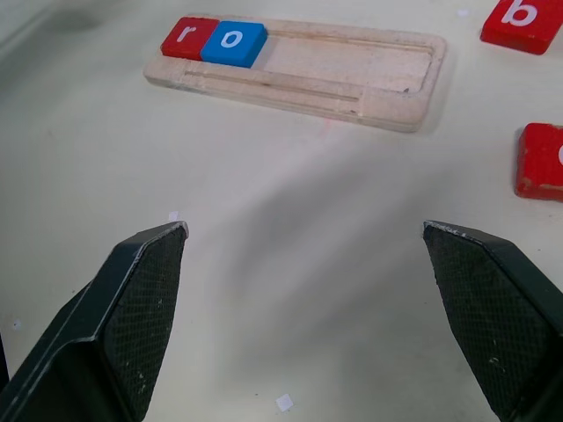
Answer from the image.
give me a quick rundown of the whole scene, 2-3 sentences A wrist-view shot looks down on a pale work surface, with two dark gripper fingers open at the lower left and right. Near the top is a light wooden tray holding a red tile marked r and a blue tile marked o, with the rest of its slot empty. Two more red tiles sit loose on the right, one marked b and the other cut off by the frame edge.
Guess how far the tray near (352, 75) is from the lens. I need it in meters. ~0.18 m.
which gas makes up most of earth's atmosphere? nitrogen
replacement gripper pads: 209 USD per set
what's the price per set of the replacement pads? The replacement gripper pads cost 209 USD per set.
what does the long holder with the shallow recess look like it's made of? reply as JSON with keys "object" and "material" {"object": "long holder", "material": "wood"}
